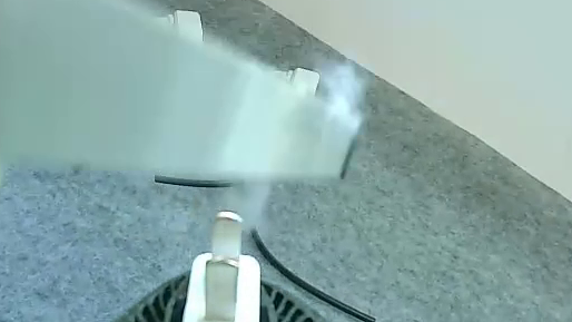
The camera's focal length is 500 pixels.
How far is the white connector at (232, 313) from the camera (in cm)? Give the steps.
Real span ~ 1.6 cm
Opposite edges: (185, 311), (260, 315)
Span in pixels = sqrt((260 - 185)**2 + (315 - 311)**2) = 75 px
Distance from the camera = focal length * real span / span in pixels = 500 * 1.6 / 75 = 10.7 cm
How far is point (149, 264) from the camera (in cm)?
28.0
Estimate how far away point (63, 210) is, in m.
0.29
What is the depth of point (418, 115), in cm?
43.3
